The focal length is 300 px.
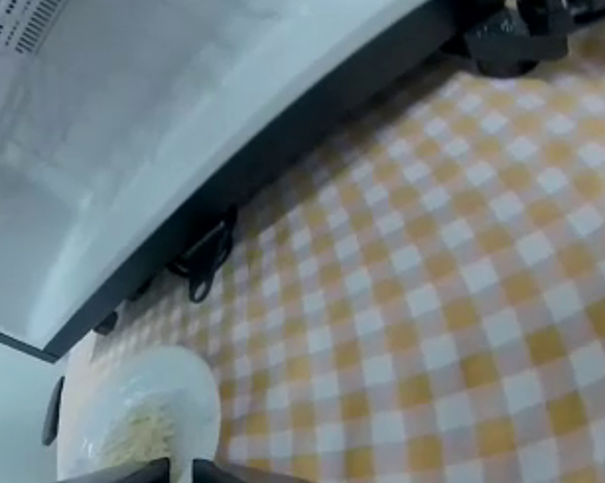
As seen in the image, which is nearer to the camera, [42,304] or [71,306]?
[71,306]

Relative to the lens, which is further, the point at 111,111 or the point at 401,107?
the point at 111,111

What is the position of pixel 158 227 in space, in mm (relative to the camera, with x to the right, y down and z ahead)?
(-77, -10, 154)

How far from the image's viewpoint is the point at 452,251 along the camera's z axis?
117 millimetres

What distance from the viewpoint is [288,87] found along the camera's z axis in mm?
137

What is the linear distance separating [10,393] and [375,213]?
4.985 ft

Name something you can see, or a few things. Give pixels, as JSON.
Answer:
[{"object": "plate", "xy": [136, 409]}]

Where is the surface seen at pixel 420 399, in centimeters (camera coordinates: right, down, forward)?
(4.2, 4.8, 9.3)

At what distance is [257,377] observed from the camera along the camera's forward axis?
0.129 m

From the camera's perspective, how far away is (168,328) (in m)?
0.191

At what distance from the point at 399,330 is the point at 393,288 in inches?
0.68

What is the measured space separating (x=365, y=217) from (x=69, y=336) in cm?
23.8

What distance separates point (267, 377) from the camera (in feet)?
0.417

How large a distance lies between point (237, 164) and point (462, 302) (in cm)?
11.3

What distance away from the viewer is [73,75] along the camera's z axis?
239mm

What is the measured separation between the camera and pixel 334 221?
0.159 m

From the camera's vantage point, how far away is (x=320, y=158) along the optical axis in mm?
191

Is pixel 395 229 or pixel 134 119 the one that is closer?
pixel 395 229
